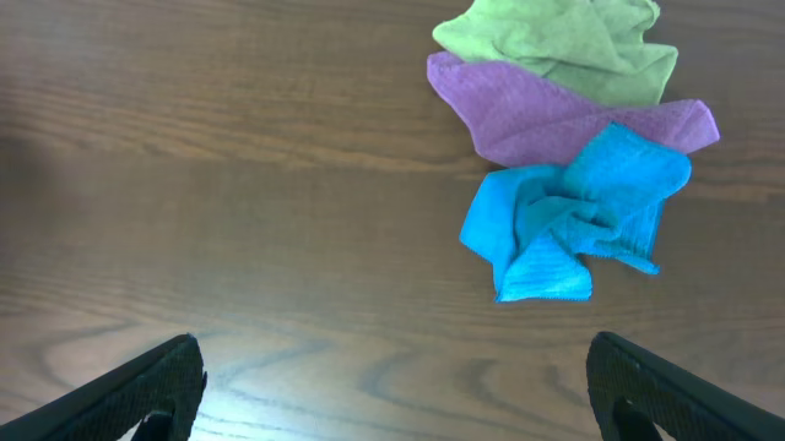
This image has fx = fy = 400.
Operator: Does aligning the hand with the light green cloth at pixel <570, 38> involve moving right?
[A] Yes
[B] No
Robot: [A] Yes
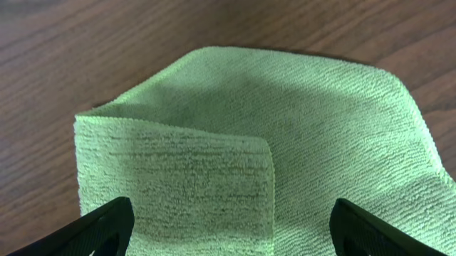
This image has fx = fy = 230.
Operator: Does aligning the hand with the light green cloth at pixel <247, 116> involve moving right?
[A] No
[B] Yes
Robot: [B] Yes
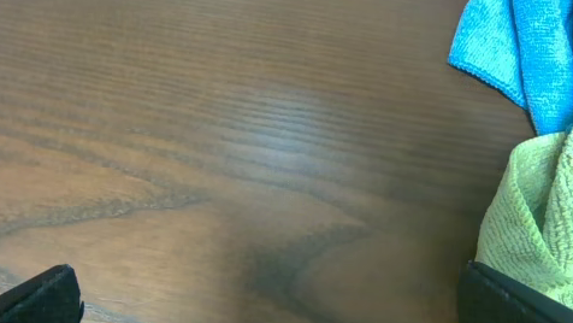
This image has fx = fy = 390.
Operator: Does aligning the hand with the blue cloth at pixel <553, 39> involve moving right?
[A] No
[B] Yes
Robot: [B] Yes
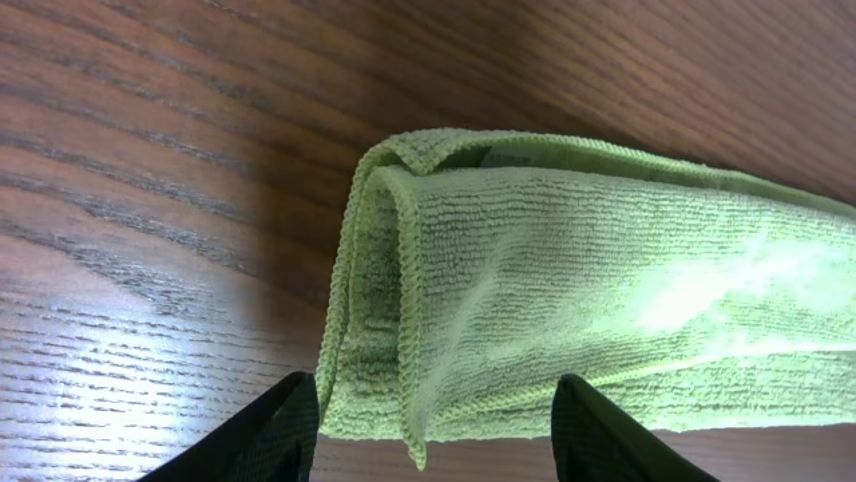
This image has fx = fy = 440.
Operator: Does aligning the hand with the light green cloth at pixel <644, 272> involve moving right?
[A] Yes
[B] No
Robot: [A] Yes
